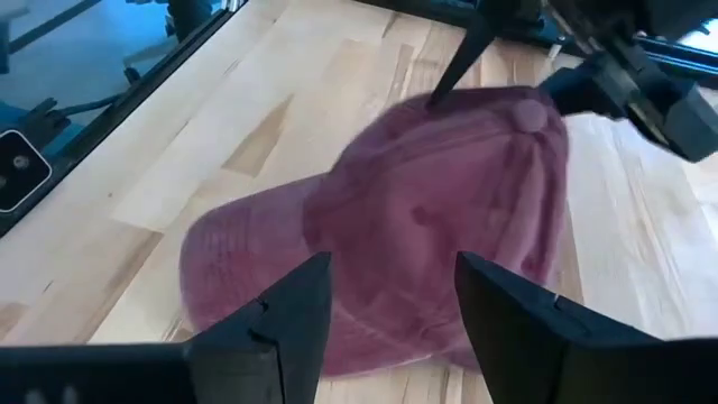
Would a line sliding down from the top of the photo reach the maroon hat before the round button near (530, 112)?
A) no
B) yes
A)

Which direction, left or right, would a camera pan that heads away from the round button near (530, 112)?
A) left
B) right
A)

